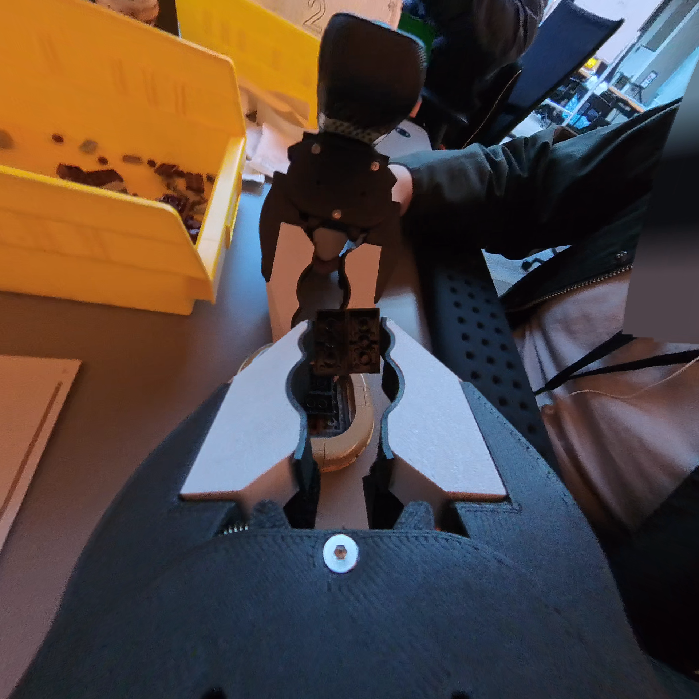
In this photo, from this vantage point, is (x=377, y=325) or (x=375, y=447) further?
(x=375, y=447)

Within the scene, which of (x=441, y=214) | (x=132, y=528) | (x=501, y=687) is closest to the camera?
(x=501, y=687)

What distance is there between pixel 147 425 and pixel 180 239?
4.40 inches

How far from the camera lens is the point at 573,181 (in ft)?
1.076

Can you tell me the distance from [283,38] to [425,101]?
2.182 ft

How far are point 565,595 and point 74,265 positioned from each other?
248mm

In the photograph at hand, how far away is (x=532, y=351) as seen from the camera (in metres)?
0.359

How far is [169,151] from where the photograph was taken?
0.293 metres

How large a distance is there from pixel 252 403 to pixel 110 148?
35.3cm

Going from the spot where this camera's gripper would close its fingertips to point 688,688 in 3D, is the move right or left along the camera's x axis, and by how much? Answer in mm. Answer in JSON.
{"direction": "right", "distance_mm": 172}

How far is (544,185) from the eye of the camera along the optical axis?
34.9cm

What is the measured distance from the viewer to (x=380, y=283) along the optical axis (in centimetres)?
20.9

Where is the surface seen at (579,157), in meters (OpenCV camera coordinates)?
(0.254, -0.212, 0.324)

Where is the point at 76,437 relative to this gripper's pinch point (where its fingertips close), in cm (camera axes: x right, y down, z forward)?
(-15.2, 6.4, 1.1)

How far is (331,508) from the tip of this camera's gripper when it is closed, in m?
0.122

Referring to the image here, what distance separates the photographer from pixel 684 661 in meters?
0.194

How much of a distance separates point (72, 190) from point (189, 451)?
5.35 inches

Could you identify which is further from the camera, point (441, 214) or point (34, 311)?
point (441, 214)

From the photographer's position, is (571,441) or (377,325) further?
(571,441)

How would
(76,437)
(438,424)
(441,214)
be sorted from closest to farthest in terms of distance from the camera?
(438,424) < (76,437) < (441,214)

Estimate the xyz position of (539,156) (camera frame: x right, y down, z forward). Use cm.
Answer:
(22.3, -22.7, 34.3)

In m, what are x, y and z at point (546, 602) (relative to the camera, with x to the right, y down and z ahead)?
(0.030, 0.038, 0.045)

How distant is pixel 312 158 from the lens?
0.191 m

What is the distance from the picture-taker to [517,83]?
1.006 metres

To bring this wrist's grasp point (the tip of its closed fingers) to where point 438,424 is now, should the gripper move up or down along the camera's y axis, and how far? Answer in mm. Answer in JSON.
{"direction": "down", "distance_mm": 35}

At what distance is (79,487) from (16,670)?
0.221 ft

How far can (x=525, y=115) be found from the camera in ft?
3.137
